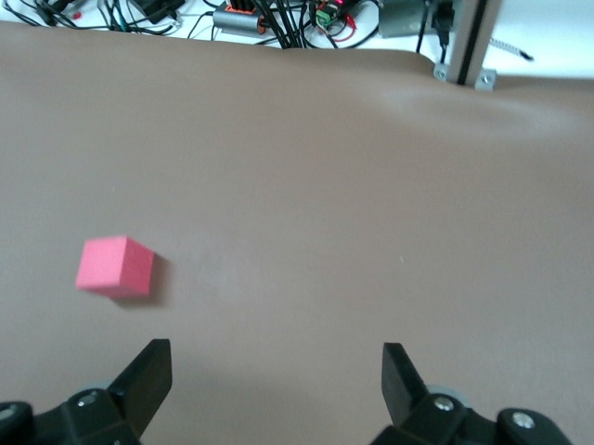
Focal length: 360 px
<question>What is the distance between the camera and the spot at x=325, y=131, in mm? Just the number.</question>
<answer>502</answer>
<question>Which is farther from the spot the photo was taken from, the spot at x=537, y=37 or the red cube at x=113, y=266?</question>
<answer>spot at x=537, y=37</answer>
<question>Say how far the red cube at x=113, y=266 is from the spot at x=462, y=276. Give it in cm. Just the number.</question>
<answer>39.3</answer>
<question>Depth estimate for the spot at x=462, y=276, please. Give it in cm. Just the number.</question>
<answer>38.9</answer>
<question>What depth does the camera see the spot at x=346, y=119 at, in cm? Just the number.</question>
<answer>50.2</answer>
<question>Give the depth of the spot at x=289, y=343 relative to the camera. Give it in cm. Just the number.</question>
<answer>40.0</answer>
